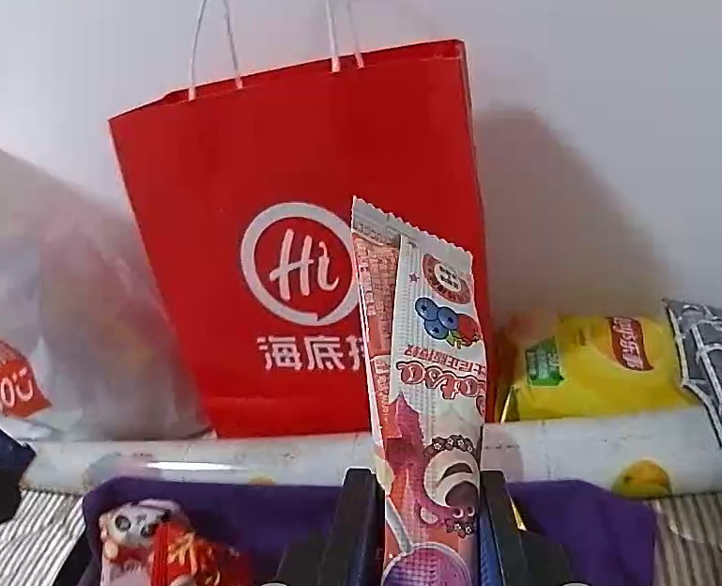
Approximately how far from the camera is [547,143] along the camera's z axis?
0.422m

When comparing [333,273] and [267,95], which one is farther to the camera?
[333,273]

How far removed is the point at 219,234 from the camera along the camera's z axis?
362 mm

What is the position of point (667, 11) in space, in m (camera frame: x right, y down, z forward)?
(0.223, -0.220, 0.357)

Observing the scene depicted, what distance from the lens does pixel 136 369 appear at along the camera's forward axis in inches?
17.14

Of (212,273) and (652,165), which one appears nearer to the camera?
(212,273)

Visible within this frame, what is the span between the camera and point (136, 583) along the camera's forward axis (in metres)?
0.296

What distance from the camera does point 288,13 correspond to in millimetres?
410

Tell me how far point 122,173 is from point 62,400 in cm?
18.7

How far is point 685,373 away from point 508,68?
0.264m

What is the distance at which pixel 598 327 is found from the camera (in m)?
0.425

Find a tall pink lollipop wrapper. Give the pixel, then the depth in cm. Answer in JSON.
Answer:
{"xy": [427, 451], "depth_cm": 10.7}

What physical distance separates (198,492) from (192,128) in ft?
0.767

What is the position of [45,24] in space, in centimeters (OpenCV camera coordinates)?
(-29.6, -25.0, 43.7)

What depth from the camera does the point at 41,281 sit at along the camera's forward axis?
0.379 metres

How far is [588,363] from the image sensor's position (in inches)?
15.44

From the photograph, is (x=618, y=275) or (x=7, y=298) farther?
(x=618, y=275)

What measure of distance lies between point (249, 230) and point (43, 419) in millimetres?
247
